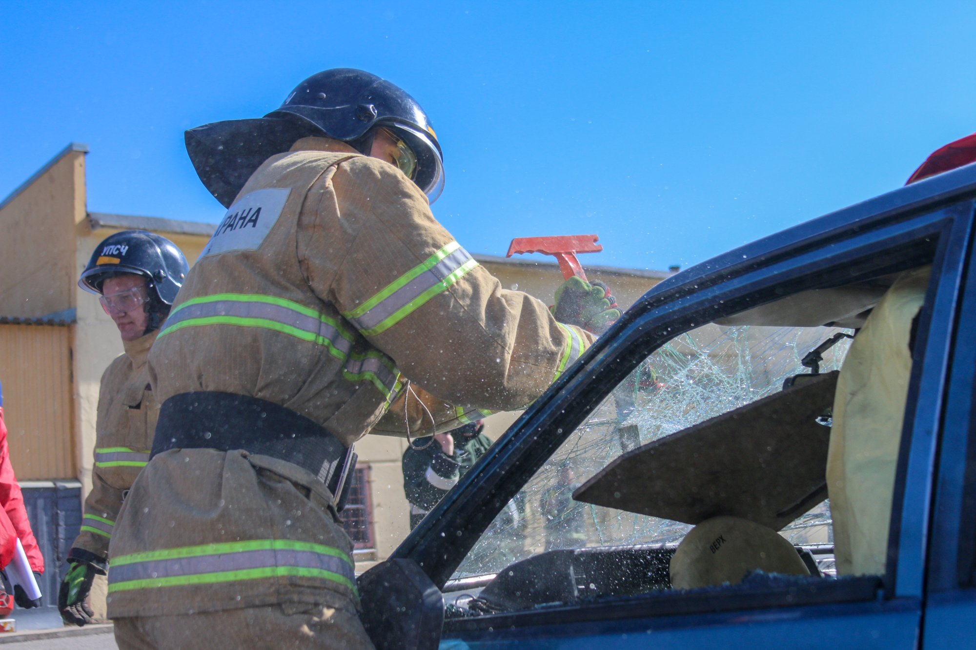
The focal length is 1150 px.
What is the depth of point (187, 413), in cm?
225.0
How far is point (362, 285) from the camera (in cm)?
227.5
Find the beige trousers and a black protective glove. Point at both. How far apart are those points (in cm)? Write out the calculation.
Beige trousers: pixel (245, 630), depth ≈ 206.8 cm
Black protective glove: pixel (78, 587), depth ≈ 391.6 cm
Gap across the image ≈ 101.4 cm
Depth gap = 391.6 − 206.8 = 184.8 cm
Straight-line distance = √(gap across the image² + depth gap²) = √(101.4² + 184.8²) = 210.8 cm
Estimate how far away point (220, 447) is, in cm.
219.2
